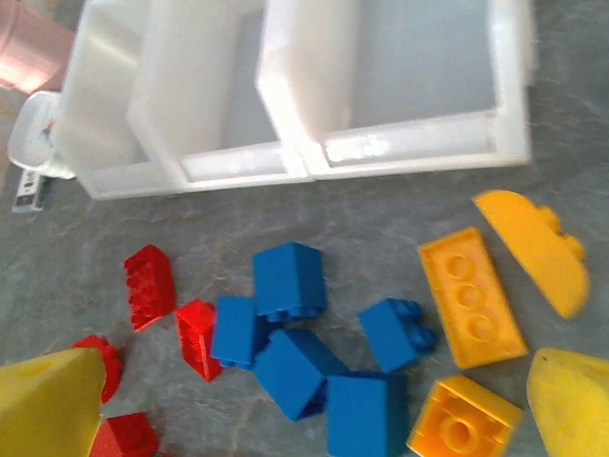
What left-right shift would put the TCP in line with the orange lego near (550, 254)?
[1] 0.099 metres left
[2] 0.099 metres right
[2] 0.099 metres right
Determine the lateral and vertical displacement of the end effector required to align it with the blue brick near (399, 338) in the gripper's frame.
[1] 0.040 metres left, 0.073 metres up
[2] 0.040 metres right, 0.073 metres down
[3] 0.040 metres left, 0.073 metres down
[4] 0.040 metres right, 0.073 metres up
[2] 0.040 metres right, 0.073 metres down
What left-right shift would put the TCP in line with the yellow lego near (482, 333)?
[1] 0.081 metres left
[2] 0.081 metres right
[2] 0.081 metres right
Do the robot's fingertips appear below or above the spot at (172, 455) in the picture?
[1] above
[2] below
[1] above
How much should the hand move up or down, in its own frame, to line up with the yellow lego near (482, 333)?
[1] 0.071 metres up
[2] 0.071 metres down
[2] 0.071 metres down
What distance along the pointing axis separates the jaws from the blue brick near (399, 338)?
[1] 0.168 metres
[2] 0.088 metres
[2] 0.088 metres
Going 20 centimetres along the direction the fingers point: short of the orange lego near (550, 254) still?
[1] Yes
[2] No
[2] No
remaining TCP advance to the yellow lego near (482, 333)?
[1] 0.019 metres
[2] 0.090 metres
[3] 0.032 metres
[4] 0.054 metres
[2] 0.090 metres
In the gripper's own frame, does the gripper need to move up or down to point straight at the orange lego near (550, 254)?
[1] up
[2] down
[2] down
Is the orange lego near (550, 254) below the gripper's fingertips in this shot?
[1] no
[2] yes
[1] no
